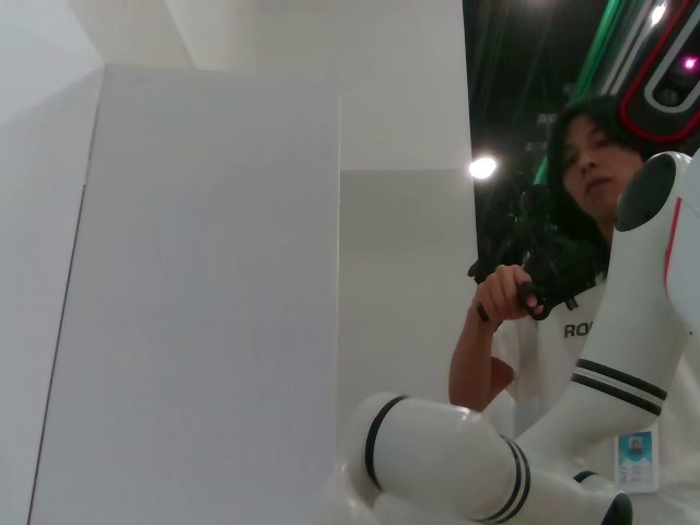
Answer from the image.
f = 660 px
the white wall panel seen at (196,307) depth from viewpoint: 97 centimetres
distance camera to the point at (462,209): 210 centimetres
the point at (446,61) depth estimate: 241 centimetres
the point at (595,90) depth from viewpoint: 413 centimetres
